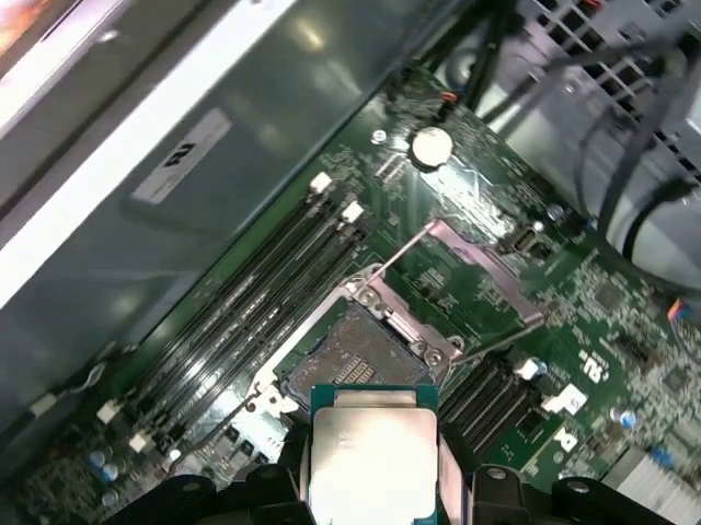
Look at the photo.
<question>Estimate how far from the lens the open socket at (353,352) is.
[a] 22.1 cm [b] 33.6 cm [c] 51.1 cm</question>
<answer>a</answer>
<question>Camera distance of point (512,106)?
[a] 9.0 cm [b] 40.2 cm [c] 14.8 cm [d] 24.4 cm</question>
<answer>d</answer>
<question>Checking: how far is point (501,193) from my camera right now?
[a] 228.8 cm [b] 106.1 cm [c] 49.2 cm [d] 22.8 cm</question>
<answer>d</answer>
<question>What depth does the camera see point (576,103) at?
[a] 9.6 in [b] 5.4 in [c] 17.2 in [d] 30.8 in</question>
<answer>a</answer>
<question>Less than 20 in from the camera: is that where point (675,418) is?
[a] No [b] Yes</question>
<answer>b</answer>
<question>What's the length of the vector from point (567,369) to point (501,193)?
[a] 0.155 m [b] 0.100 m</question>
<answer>b</answer>
